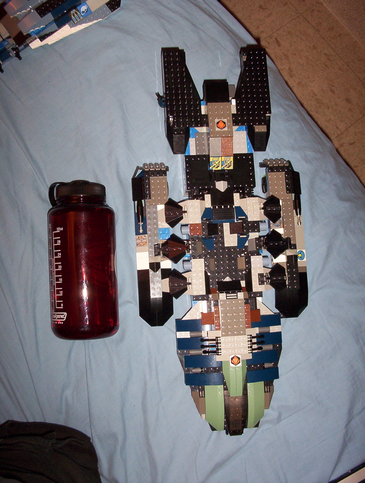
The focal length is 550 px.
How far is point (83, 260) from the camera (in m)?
0.683
